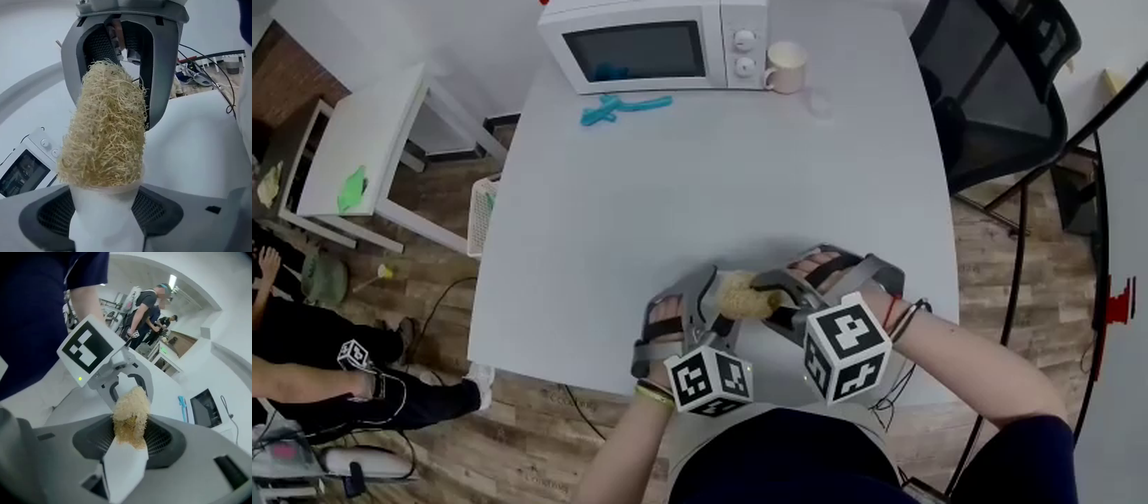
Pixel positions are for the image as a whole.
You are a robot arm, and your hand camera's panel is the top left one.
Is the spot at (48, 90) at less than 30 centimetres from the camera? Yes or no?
No.
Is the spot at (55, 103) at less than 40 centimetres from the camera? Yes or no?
No.
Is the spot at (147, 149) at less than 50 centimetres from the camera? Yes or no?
Yes.
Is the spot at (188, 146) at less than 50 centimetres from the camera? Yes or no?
Yes.
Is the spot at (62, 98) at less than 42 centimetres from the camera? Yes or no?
No.
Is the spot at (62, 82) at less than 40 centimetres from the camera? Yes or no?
No.
